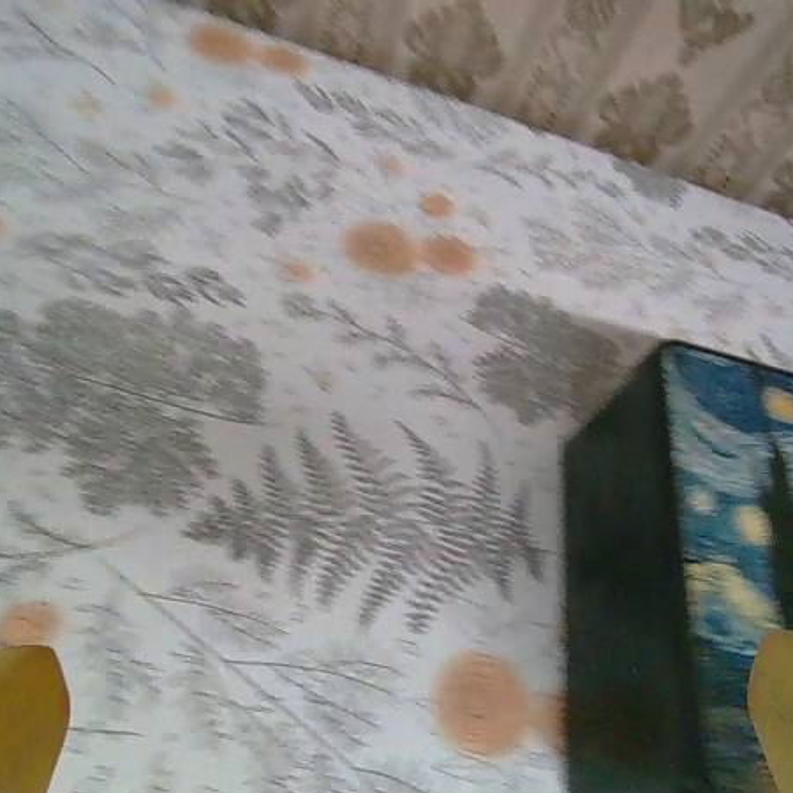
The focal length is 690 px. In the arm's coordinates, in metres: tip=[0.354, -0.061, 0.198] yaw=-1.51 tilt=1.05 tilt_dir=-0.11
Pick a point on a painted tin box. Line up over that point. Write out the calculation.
Painted tin box: at (746, 497)
Where the gripper would land: (263, 789)
Error right in the image ~ 0.159 m
Error up in the image ~ 0.091 m
Image right, in the arm's axes = (cos(yaw), sin(yaw)) = (cos(-1.51), sin(-1.51)) = (0.061, -0.998)
Image up, in the arm's axes = (-sin(yaw), cos(yaw)) = (0.998, 0.061)
Move = error right * image right + error up * image up = 0.159 * (0.061, -0.998) + 0.091 * (0.998, 0.061) = (0.101, -0.153) m
Goal = tip + move = (0.354, -0.061) + (0.101, -0.153) = (0.455, -0.214) m
Length of the move = sqrt(0.101**2 + (-0.153)**2) = 0.183 m
Lined up to begin with (within 0.02 m)? 0.183 >= 0.02, so no
